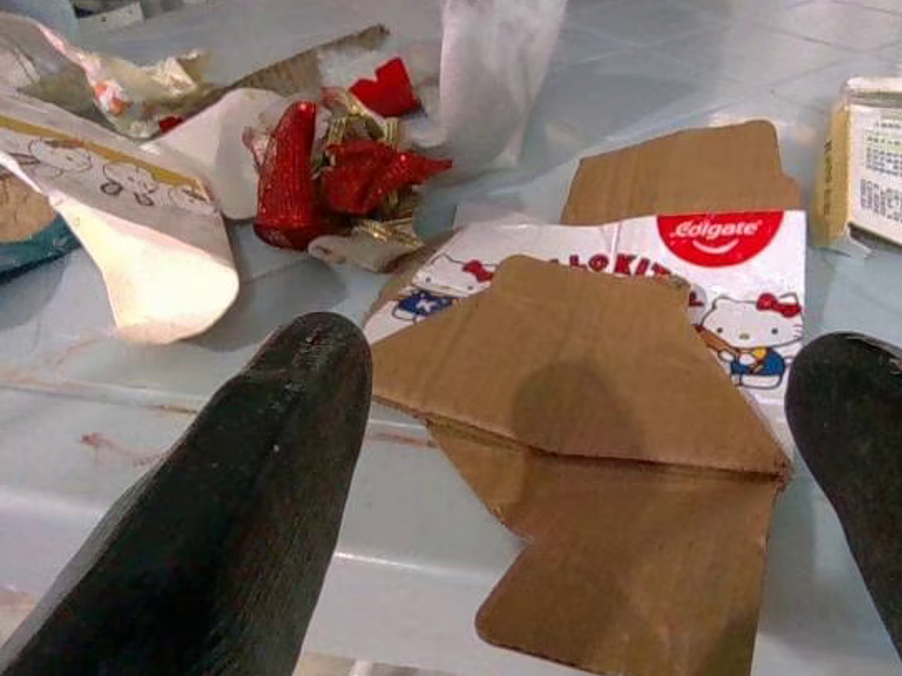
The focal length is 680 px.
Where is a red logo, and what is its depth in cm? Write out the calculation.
Location: (706, 240)
Edges: (664, 242), (773, 237)
Size in pixels = sqrt((773 - 664)**2 + (242 - 237)**2) = 109 px
True size ~ 3.0 cm
Distance from the camera = focal length * true size / size in pixels = 680 * 3.0 / 109 = 18.7 cm
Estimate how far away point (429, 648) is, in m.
0.13
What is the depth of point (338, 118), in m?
0.22
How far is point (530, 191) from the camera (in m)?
0.25
